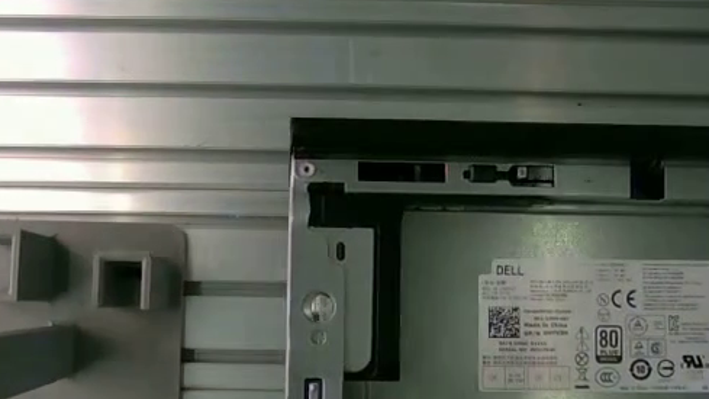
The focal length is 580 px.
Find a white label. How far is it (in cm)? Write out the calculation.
Position in the image: (580, 325)
Edge pixels: (598, 390), (599, 261)
Apparent size = sqrt((599 - 598)**2 + (390 - 261)**2) = 129 px
Real size ~ 4.2 cm
Distance from the camera = focal length * real size / apparent size = 580 * 4.2 / 129 = 18.9 cm
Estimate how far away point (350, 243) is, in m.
0.172
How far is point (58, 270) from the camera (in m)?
0.336
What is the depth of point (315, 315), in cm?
17.0
